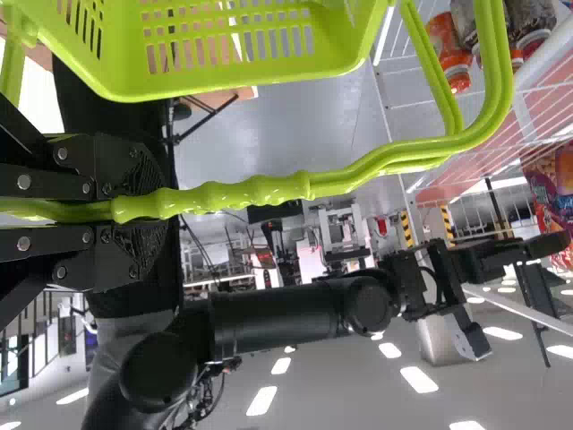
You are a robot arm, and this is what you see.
depth diff point [337, 201] - point [327, 312]: 163.1 inches.
depth diff point [545, 159] - point [236, 324]: 5.5 inches.
depth diff point [545, 150] - point [229, 333]: 6.1 inches.
distance from point [545, 150] to point [236, 324]: 21.4 inches.
point [378, 330] distance from viewpoint: 17.4 inches.
real distance point [337, 201] to point [378, 330]: 165.0 inches.
